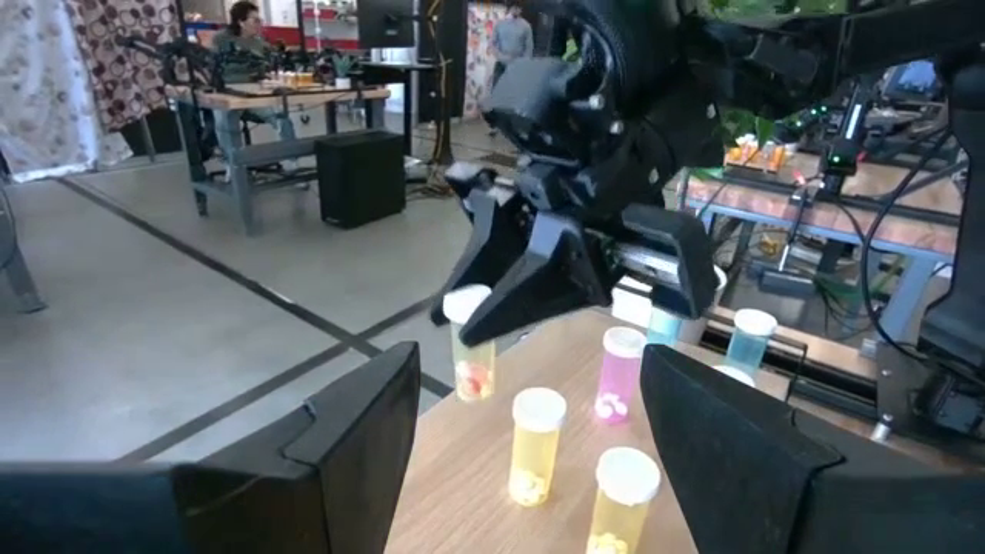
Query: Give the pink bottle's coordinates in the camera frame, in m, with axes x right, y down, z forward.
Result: [0.082, 0.038, 0.318]
